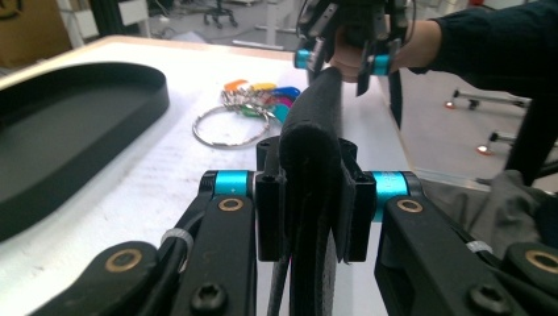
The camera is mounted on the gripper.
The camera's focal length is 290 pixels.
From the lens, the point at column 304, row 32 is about 250 mm away.
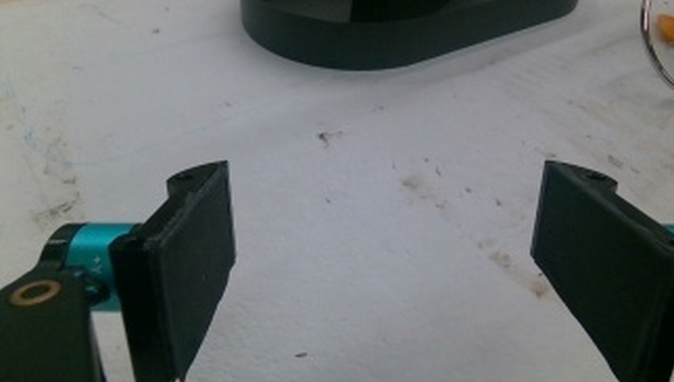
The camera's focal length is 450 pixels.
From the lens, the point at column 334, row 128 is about 234 mm away.
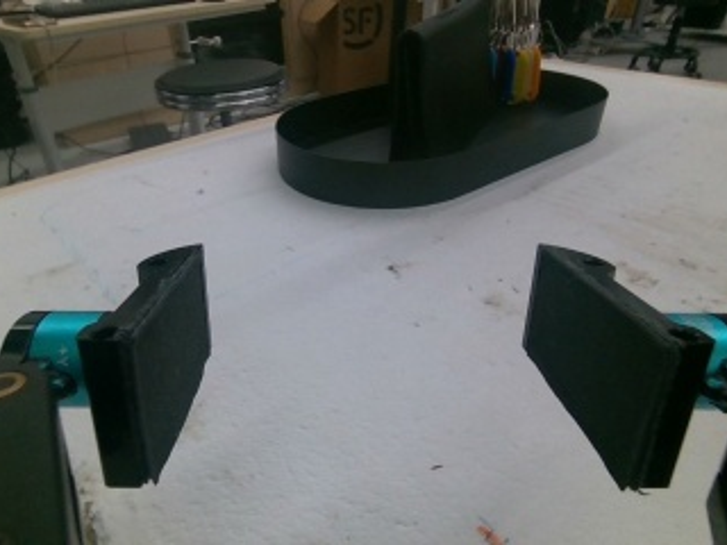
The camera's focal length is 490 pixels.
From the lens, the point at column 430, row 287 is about 240 mm away.
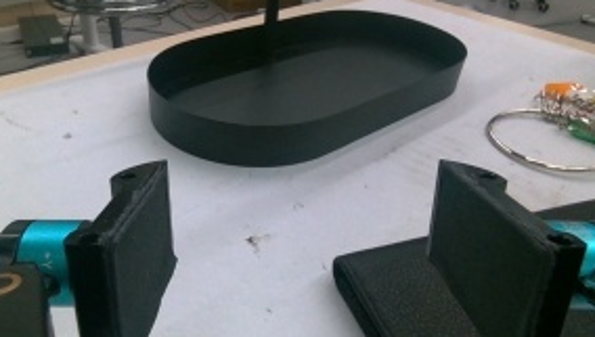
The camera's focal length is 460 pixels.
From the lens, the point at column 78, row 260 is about 71 mm away.
